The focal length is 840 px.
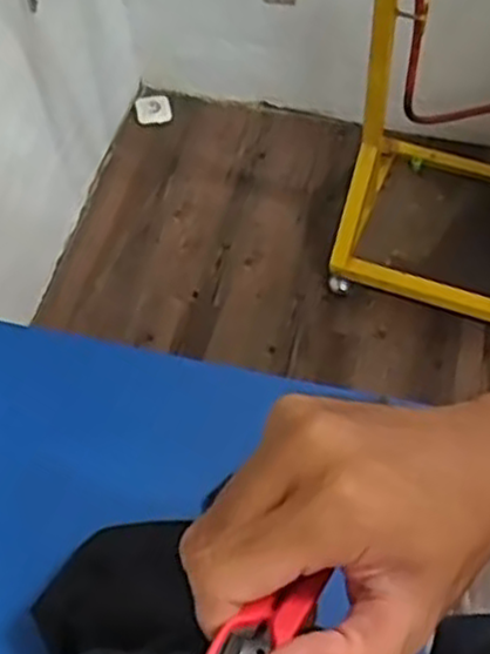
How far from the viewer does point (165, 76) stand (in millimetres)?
2126

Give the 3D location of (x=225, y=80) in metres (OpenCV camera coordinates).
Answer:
(-0.047, -0.624, 2.105)

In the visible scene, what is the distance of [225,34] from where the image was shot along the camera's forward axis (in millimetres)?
1991

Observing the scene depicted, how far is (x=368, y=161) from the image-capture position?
1.74m

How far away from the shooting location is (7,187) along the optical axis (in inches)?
61.91

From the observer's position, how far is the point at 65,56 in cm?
172.6

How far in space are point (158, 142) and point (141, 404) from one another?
4.481 feet

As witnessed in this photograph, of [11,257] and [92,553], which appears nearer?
[92,553]

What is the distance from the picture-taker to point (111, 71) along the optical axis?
6.568 feet

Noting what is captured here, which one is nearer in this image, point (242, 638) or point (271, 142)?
point (242, 638)

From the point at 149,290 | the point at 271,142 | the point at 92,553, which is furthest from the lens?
the point at 271,142

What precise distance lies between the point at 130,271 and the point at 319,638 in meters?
1.62

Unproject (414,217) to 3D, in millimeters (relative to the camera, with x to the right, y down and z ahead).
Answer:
(407, -262, 1974)

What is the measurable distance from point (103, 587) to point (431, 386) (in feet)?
3.74

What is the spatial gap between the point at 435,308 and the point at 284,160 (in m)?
0.56

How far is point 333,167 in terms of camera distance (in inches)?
77.91

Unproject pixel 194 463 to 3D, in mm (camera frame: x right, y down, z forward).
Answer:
(-44, 121, 762)

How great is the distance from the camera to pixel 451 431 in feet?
0.95

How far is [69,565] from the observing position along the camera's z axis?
2.265 ft

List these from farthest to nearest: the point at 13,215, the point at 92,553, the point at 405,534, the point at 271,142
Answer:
the point at 271,142 > the point at 13,215 > the point at 92,553 > the point at 405,534

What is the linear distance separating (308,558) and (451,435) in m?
0.08

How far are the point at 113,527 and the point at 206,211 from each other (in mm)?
1293

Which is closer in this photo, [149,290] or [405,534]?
[405,534]
